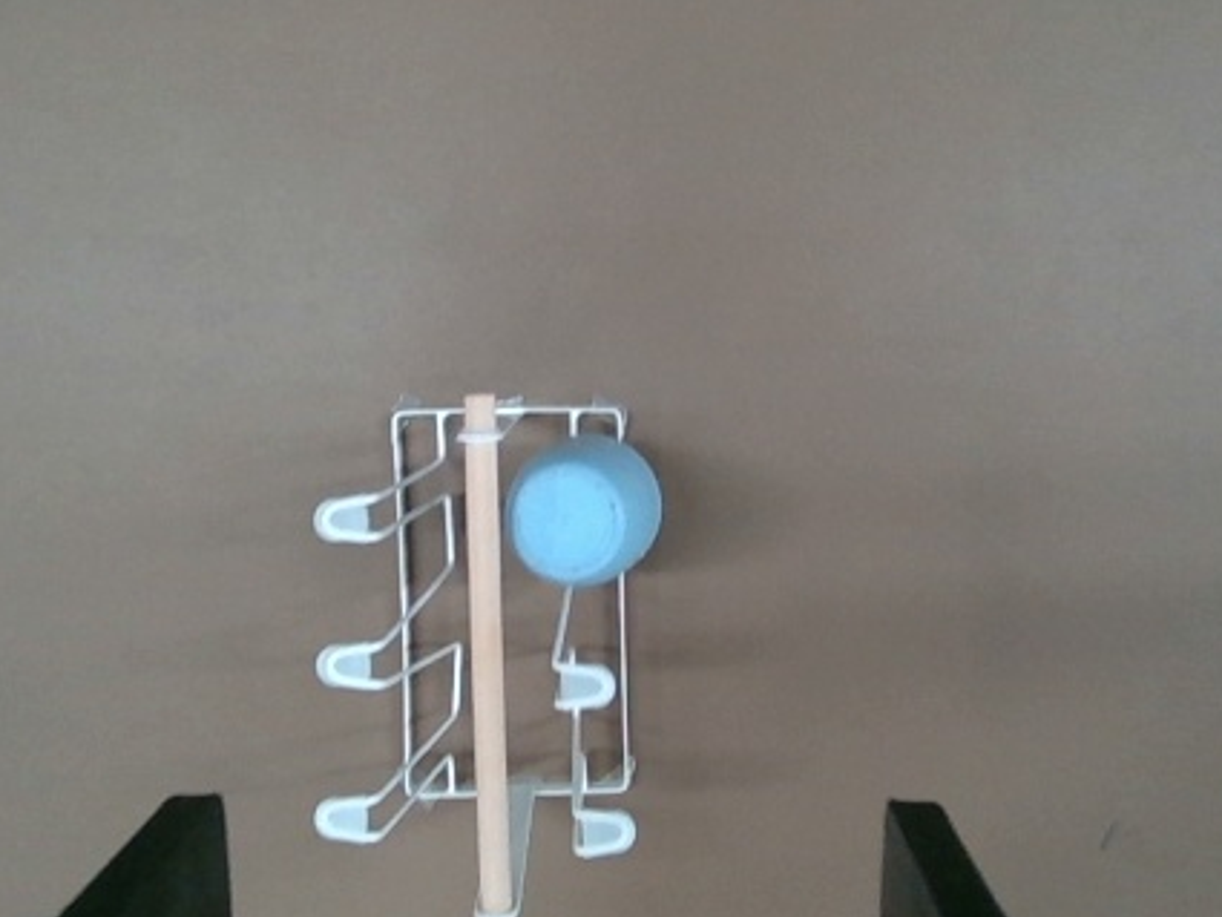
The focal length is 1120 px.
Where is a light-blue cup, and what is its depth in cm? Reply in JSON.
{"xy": [587, 492], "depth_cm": 49.4}
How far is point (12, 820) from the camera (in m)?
0.67
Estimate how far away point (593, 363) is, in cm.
65.7
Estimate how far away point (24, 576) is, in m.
0.66
